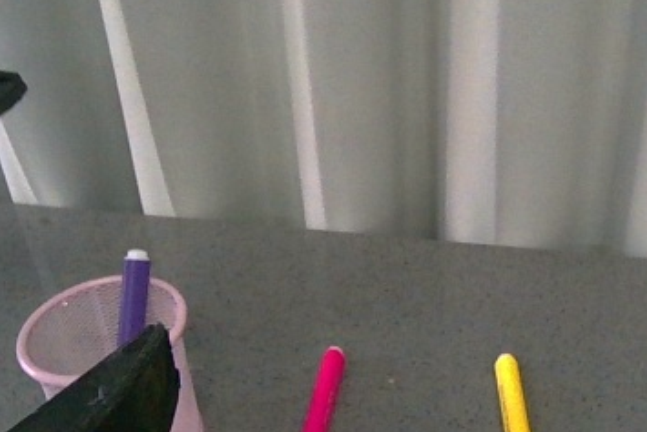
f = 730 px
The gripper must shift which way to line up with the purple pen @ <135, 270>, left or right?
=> left
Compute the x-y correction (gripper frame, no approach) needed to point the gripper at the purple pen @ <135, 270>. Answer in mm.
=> left 167, then down 188
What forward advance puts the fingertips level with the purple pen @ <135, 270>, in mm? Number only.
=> 271
